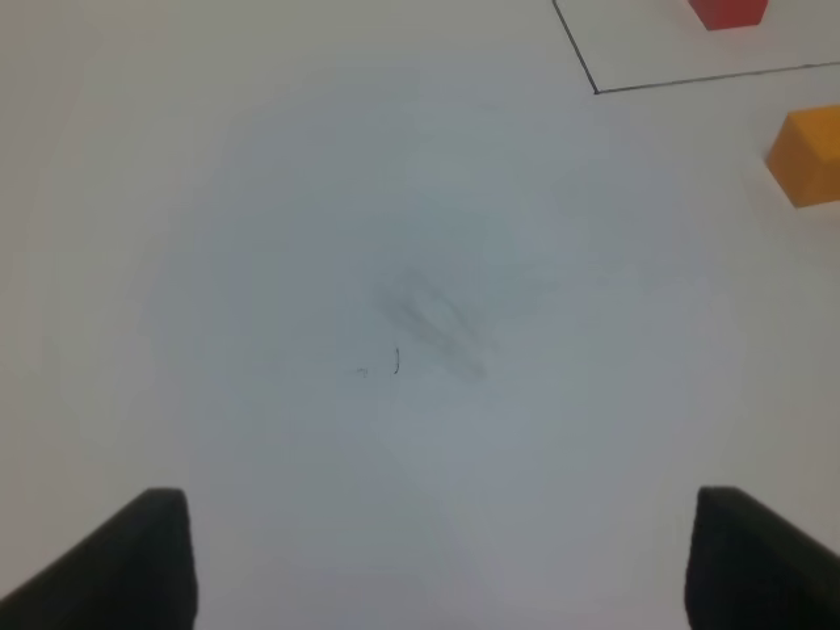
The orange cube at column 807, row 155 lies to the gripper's right.
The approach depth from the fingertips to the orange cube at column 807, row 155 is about 34.4 cm.
